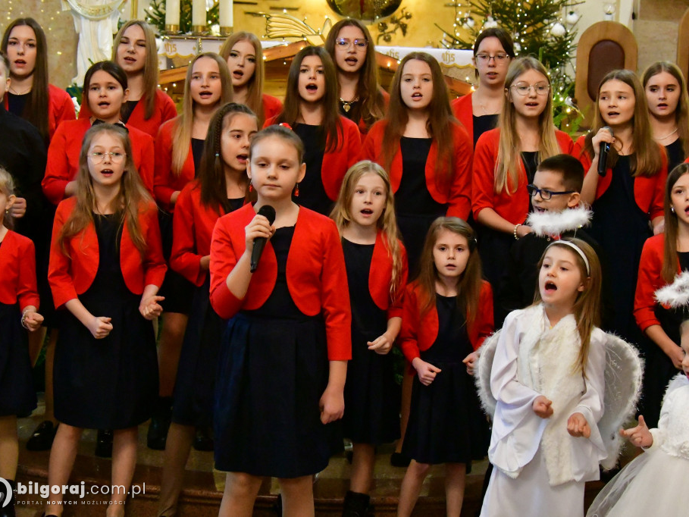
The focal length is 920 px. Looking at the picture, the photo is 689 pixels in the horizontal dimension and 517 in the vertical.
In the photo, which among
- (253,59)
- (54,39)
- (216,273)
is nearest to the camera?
(216,273)

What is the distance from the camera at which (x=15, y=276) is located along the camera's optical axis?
3.53 m

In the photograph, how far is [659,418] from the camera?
3.43 m

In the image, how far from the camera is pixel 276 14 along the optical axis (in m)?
9.04

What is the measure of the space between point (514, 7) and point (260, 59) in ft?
14.5

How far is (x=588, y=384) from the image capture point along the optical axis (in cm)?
288

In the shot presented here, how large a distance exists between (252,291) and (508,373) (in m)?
0.86

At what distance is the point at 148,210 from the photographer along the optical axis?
3493 millimetres

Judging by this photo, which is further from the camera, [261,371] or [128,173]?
[128,173]

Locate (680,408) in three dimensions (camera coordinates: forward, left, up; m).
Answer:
(2.92, -1.08, -0.48)

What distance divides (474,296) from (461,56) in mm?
3651

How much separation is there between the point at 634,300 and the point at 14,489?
2523mm

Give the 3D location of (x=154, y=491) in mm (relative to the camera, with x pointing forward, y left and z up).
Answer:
(3546, 734, -899)

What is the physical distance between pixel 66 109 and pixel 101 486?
6.03ft

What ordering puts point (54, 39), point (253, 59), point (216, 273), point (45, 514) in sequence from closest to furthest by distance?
1. point (216, 273)
2. point (45, 514)
3. point (253, 59)
4. point (54, 39)

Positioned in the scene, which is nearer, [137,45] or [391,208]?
[391,208]

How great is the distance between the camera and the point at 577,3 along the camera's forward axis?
28.1 ft

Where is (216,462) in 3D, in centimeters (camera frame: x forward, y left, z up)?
(287, 40, -64)

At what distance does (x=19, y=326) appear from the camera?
3.54 meters

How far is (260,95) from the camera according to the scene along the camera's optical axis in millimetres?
4336

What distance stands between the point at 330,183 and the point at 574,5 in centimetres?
595

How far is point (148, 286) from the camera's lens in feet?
11.3

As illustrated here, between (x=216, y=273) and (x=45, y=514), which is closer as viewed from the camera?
(x=216, y=273)
